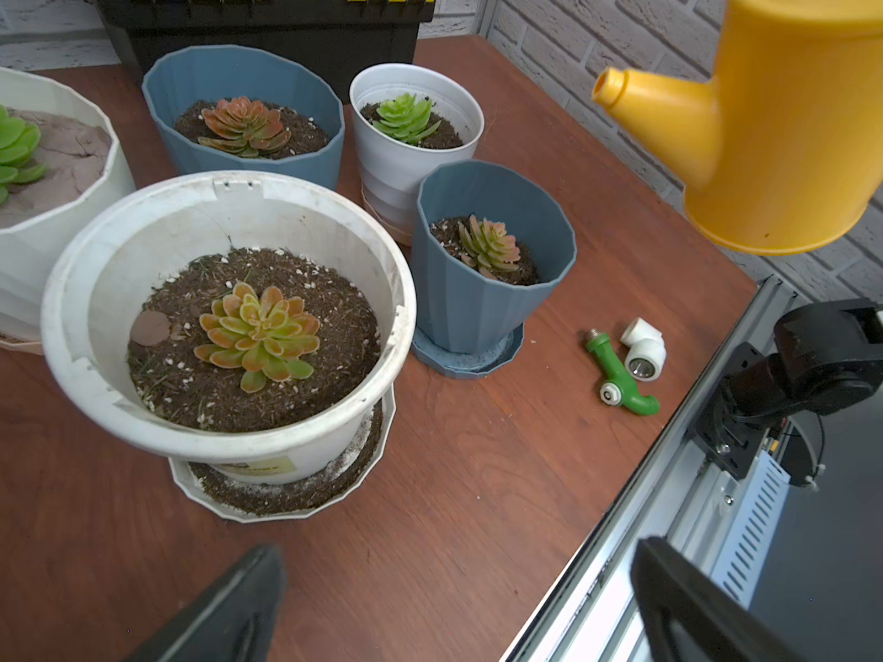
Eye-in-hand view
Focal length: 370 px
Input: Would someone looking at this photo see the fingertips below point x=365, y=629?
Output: No.
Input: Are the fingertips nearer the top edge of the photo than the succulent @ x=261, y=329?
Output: No.
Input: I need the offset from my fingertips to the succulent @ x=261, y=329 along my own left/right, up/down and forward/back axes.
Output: Go 4.4 inches left, 0.0 inches up and 4.9 inches forward.
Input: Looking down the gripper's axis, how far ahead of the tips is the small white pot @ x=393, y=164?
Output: Looks like 12.6 inches.
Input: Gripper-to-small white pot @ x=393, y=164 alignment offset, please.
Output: About 2.5 inches left and 2.7 inches up.
